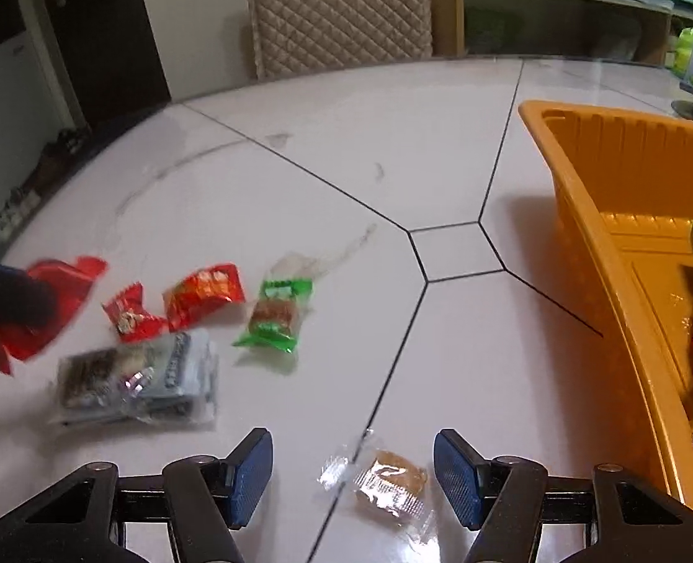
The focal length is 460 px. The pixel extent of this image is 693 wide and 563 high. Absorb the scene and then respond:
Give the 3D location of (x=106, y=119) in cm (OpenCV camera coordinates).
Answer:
(-160.0, -112.1, 269.1)

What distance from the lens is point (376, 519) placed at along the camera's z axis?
6.13 inches

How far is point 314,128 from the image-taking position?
1.315 ft

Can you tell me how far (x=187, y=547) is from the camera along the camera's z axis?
0.193 feet

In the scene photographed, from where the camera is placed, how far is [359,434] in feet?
0.600

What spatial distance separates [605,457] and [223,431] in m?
0.164

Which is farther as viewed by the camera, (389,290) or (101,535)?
(389,290)

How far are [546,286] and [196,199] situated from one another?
0.250m

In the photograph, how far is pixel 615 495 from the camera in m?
0.069

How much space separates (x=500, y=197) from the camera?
0.294 meters

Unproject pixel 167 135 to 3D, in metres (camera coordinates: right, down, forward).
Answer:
(-0.187, -0.157, 0.446)

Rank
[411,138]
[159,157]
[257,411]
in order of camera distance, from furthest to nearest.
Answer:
[159,157]
[411,138]
[257,411]

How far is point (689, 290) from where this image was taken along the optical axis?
213 mm

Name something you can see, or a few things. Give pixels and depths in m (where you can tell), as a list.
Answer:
- orange ribbed plastic tray [595,208]
- small red wrapped candy [130,316]: 0.223 m
- green-ended wrapped cake [275,314]: 0.216 m
- white tiled round worktop [329,159]: 0.353 m

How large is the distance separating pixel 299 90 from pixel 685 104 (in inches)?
18.28

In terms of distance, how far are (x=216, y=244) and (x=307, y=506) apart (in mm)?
182

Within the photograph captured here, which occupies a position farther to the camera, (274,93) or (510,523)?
(274,93)

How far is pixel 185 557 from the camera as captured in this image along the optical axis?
5.6 cm
